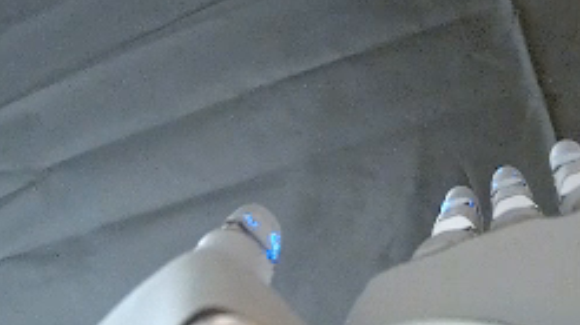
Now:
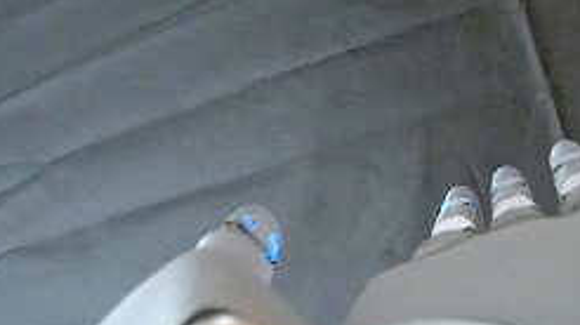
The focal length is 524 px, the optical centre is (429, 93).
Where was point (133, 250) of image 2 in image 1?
[129, 257]
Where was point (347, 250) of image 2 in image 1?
[343, 256]
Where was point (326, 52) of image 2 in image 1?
[322, 60]
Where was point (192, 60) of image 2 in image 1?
[188, 67]
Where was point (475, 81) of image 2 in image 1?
[469, 87]
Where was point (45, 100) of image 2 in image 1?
[42, 107]
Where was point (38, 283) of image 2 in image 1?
[35, 290]
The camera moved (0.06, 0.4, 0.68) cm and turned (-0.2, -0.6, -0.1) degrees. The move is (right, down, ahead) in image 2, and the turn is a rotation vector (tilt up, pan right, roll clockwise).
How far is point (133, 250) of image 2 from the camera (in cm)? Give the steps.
In image 1: (129, 257)
Lens distortion: small, but non-square pixels can throw off triangulation
Depth by eye ≈ 57.5 cm
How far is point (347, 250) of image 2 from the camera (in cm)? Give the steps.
In image 1: (343, 256)
Lens distortion: small, but non-square pixels can throw off triangulation
Depth by eye ≈ 53.7 cm
